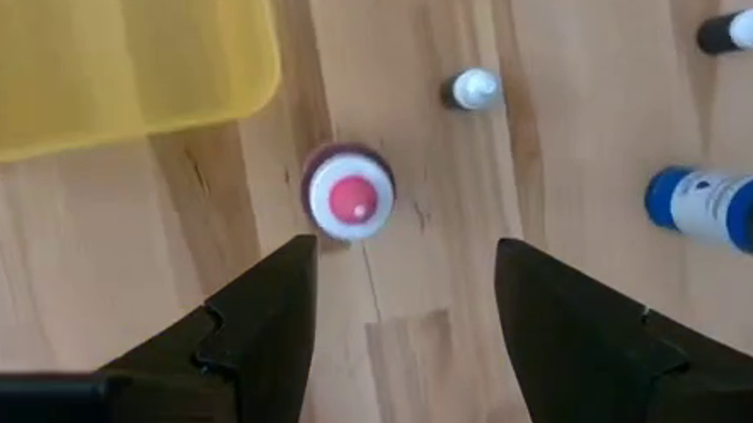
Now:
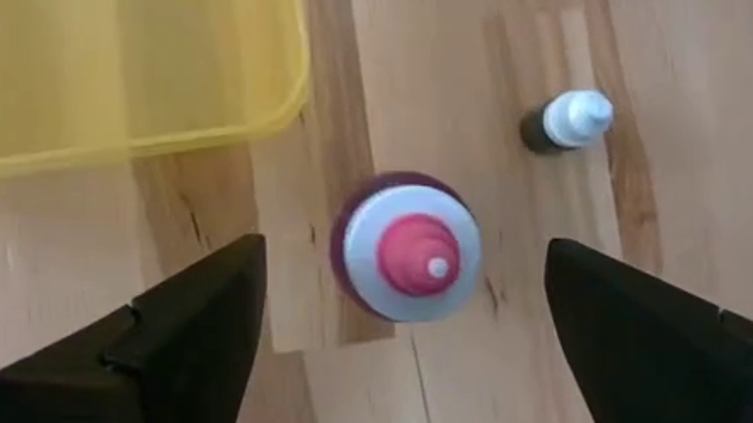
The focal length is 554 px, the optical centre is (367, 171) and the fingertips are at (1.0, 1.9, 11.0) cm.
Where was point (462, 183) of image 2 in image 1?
[397, 134]
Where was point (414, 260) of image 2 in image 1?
[356, 204]
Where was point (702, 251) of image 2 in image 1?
[574, 180]
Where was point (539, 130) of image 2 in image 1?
[451, 96]
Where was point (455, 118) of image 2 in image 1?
[391, 85]
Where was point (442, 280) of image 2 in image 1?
[377, 214]
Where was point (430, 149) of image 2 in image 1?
[372, 108]
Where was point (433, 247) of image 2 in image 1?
[368, 196]
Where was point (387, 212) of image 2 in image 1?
[335, 175]
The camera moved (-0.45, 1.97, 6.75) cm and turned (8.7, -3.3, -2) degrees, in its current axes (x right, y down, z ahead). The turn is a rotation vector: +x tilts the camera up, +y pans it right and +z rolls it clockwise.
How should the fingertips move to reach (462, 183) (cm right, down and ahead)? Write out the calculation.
Match in image 1: (397, 134)
Lens distortion: small
Corrected for the turn = (397, 134) rotated by (-8.7, 3.3, 2) degrees = (429, 220)
Parallax in y = 220 - 183 = 37 px
Pixels from centre = 220 - 171 = 49 px
Depth = (focal length · move down - pixels from centre · move ahead) / parallax = (554 · 1.97 - 49 · 6.75) / 37 = (1091.38 - 330.75) / 37 = 760.63 / 37 = 20.6 cm
Right of the camera = (x - centre x) · depth / focal length = (462 - 367) · 20.6 / 554 = 3.5 cm
Down from the camera = (y - centre y) · depth / focal length = (183 - 171) · 20.6 / 554 = 0.4 cm
From the fingertips = (right, down, depth) - fingertips = (3.5, 0.4, 20.6) - (1.0, 1.9, 11.0) = (2.5, -1.5, 9.6) cm
Would the fingertips close on that exact spot? no
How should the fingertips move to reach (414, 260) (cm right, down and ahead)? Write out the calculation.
Match in image 1: (356, 204)
Lens distortion: small
Corrected for the turn = (356, 204) rotated by (-8.7, 3.3, 2) degrees = (385, 290)
Parallax in y = 290 - 260 = 30 px
Pixels from centre = 290 - 171 = 119 px
Depth = (focal length · move down - pixels from centre · move ahead) / parallax = (554 · 1.97 - 119 · 6.75) / 30 = (1091.38 - 803.25) / 30 = 288.13 / 30 = 9.6 cm
Right of the camera = (x - centre x) · depth / focal length = (414 - 367) · 9.6 / 554 = 0.8 cm
Down from the camera = (y - centre y) · depth / focal length = (260 - 171) · 9.6 / 554 = 1.5 cm
From the fingertips = (right, down, depth) - fingertips = (0.8, 1.5, 9.6) - (1.0, 1.9, 11.0) = (-0.2, -0.4, -1.4) cm
Would the fingertips close on that exact spot? yes
